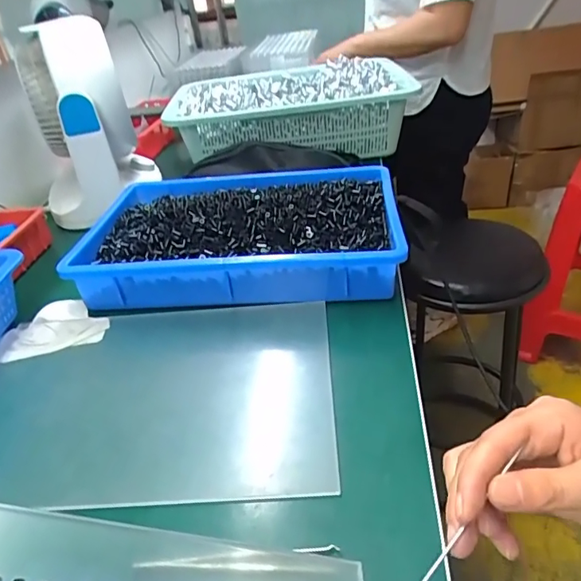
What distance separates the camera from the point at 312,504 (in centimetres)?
34.3

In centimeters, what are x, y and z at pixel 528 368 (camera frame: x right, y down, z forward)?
(73.4, 24.1, 153.1)

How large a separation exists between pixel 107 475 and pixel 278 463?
13.0cm

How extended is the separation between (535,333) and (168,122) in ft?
4.03

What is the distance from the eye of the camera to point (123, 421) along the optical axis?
0.42 metres

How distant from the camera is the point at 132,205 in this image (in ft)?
2.21

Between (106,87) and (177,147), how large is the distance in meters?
0.38

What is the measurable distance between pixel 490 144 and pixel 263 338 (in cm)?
250.1

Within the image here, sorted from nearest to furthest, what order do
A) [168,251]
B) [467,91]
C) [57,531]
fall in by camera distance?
[57,531] → [168,251] → [467,91]

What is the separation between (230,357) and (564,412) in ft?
0.97

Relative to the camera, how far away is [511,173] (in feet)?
8.07

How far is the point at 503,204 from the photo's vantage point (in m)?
2.58

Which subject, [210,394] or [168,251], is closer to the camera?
[210,394]

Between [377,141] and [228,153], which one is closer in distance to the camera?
[228,153]

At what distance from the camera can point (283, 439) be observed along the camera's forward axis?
388 mm

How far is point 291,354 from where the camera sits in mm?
468

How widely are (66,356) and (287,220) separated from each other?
0.899 feet

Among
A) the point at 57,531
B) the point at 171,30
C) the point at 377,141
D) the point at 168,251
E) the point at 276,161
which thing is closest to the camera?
the point at 57,531

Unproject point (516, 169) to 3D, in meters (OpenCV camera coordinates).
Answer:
(1.109, -0.596, 2.445)

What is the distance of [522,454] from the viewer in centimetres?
25.1

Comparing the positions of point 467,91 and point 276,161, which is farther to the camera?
point 467,91

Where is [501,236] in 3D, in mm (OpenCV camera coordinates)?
(425, -108, 1003)

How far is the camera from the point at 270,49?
1.32m
